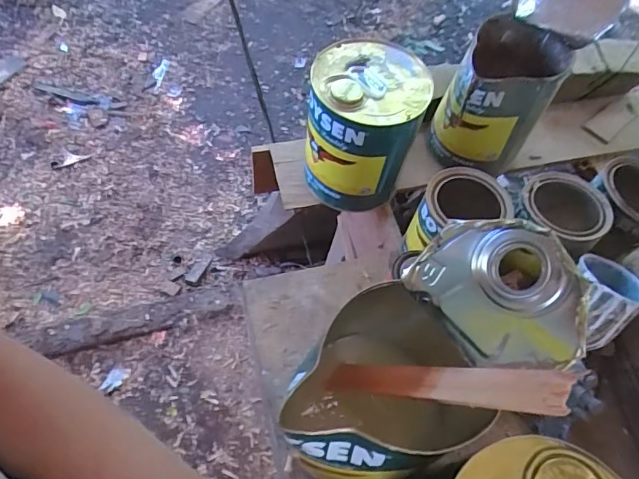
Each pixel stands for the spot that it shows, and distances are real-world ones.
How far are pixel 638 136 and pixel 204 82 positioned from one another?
58.45 inches

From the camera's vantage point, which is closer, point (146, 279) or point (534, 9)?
point (534, 9)

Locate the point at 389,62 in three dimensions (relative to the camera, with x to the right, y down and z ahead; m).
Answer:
(0.095, -0.241, 0.646)

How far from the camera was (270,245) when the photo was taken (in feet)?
4.822

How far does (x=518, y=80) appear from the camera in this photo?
0.649 meters

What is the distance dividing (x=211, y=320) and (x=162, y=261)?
322 millimetres

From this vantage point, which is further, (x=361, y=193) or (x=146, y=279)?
(x=146, y=279)

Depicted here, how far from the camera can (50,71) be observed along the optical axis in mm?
1713

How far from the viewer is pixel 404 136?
626mm

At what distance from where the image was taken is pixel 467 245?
0.390 meters

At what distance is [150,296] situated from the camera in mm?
1477

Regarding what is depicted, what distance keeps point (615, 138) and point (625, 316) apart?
49.8 centimetres

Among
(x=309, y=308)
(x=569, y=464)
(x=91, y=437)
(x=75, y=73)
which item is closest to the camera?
(x=91, y=437)

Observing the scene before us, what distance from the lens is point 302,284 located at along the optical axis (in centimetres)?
64.0

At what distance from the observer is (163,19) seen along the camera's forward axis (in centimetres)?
190.7

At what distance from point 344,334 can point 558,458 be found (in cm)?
24.1

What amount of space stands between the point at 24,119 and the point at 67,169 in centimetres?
22.4

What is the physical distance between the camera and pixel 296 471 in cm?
52.0

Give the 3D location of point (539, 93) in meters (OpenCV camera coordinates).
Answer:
(0.312, -0.206, 0.672)

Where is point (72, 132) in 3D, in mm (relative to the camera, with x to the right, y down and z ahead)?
(-856, -370, 1647)

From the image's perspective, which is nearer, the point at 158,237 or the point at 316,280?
the point at 316,280

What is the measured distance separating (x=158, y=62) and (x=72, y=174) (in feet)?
1.840

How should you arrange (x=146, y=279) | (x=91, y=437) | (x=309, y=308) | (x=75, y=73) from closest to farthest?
(x=91, y=437) < (x=309, y=308) < (x=146, y=279) < (x=75, y=73)
